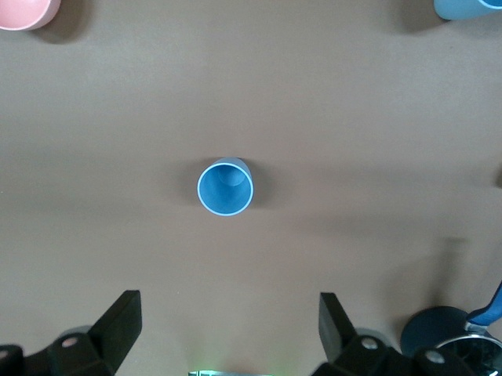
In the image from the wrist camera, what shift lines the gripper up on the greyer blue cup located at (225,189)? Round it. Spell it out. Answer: Left three centimetres and up two centimetres.
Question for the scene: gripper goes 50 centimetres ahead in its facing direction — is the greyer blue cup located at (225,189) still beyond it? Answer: No.
